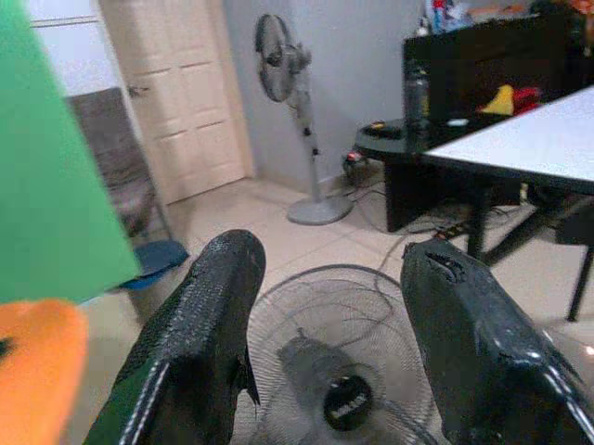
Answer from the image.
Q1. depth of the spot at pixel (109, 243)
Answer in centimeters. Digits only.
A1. 38.0

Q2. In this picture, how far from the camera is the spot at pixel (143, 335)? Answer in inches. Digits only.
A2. 2.5

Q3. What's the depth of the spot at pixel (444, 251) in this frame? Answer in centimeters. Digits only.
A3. 8.6

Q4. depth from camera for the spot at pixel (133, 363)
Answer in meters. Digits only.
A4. 0.059

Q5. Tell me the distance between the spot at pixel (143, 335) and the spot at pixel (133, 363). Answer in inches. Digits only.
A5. 0.2

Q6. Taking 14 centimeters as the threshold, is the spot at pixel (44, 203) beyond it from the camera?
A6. Yes.

